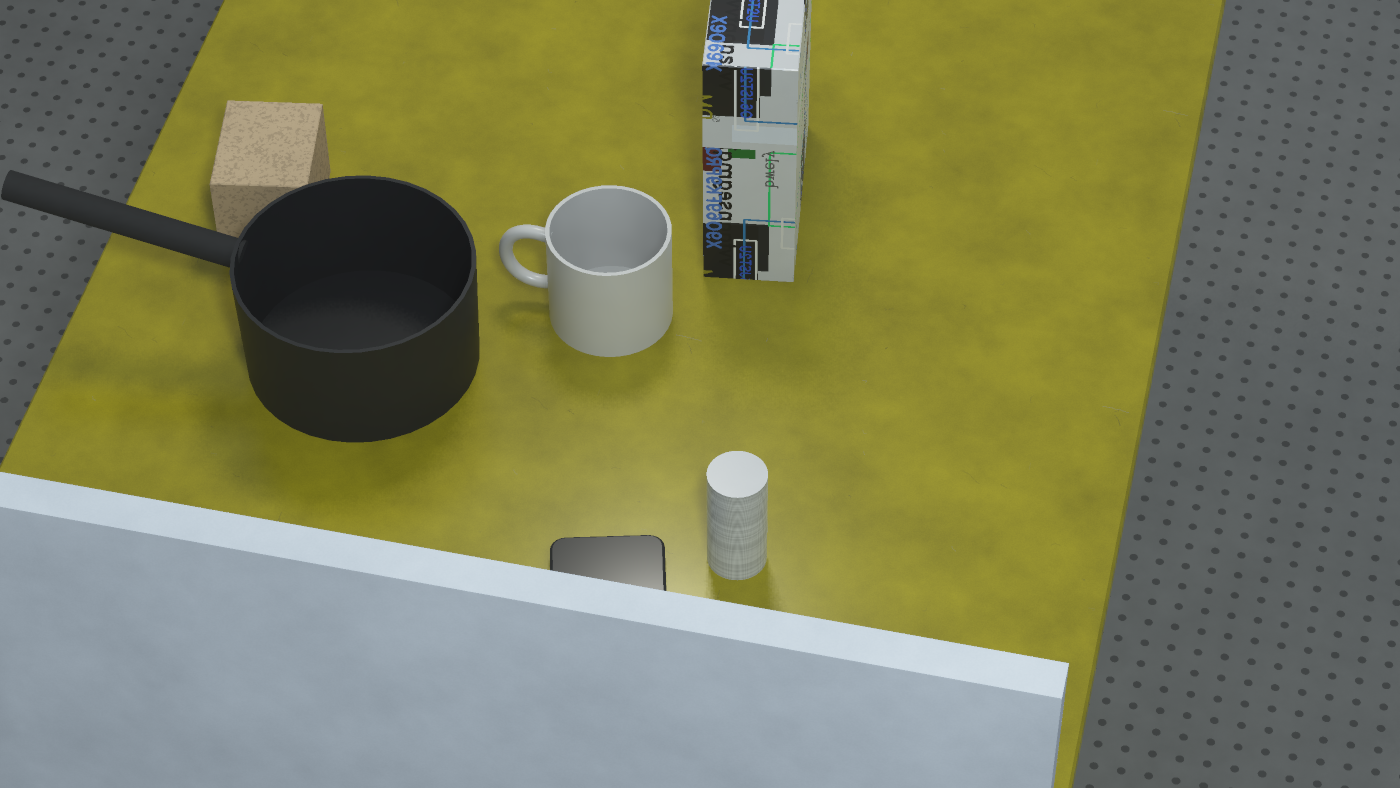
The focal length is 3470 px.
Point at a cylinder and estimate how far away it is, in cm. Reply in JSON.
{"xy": [737, 515], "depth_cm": 227.4}
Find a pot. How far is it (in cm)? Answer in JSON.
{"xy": [329, 296], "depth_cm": 249.5}
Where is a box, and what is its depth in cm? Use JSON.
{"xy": [265, 158], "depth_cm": 249.4}
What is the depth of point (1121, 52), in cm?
266.8
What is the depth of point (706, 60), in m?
2.36
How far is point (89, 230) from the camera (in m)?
3.47
